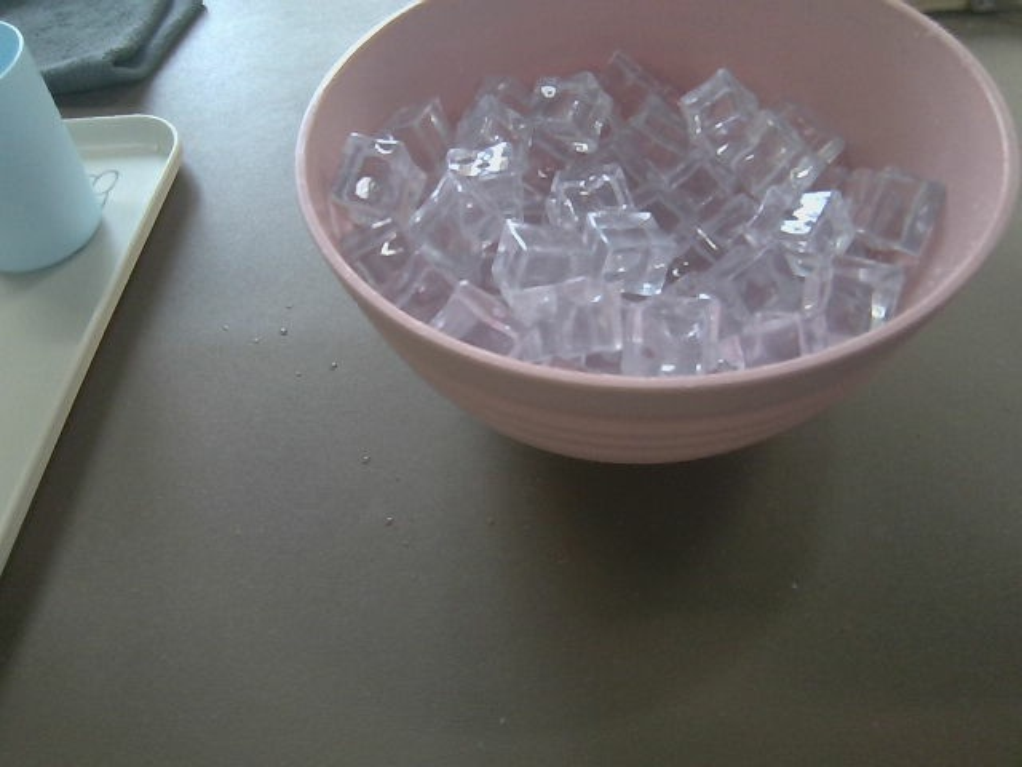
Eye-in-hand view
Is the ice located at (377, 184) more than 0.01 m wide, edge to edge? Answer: yep
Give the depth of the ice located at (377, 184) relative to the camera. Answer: 23 cm
